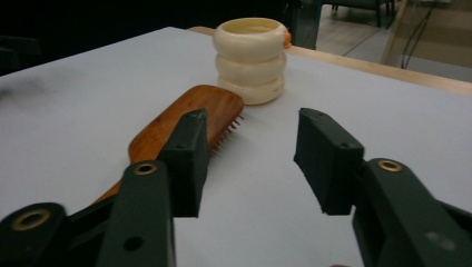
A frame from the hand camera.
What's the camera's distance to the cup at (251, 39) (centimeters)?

29 centimeters.

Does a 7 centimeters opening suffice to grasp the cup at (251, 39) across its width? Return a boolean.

False

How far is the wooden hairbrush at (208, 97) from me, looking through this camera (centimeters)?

27 centimeters.

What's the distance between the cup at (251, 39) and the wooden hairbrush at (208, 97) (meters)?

0.09 meters.

